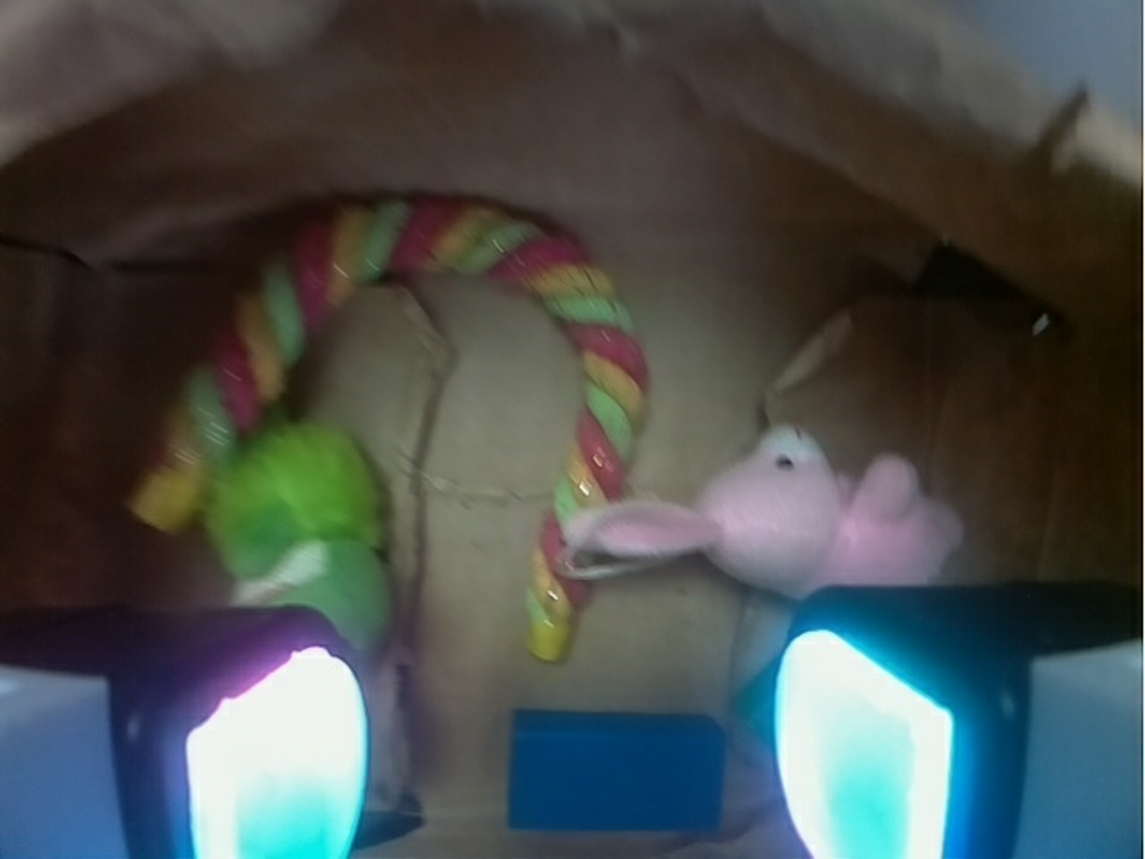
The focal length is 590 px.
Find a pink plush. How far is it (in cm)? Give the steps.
Position in the image: (789, 527)
Opposite edges: (753, 584), (782, 426)
Apparent size = sqrt((782 - 753)**2 + (584 - 426)**2) = 161 px
Physical size ~ 4.1 cm
Depth = focal length * physical size / apparent size = 590 * 4.1 / 161 = 15.0 cm
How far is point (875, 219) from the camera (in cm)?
16.2
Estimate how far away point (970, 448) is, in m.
0.163
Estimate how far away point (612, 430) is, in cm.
16.7
